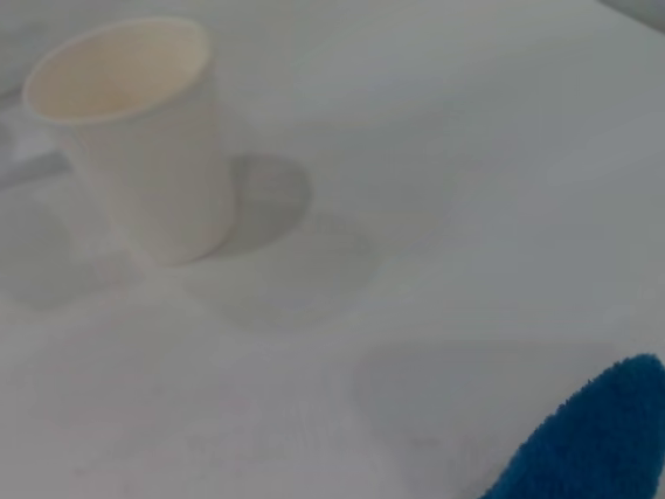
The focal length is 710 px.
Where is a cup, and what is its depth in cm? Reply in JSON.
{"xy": [134, 133], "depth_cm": 26.1}
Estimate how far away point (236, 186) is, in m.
0.349
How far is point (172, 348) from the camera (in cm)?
28.3
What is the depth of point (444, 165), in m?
0.343
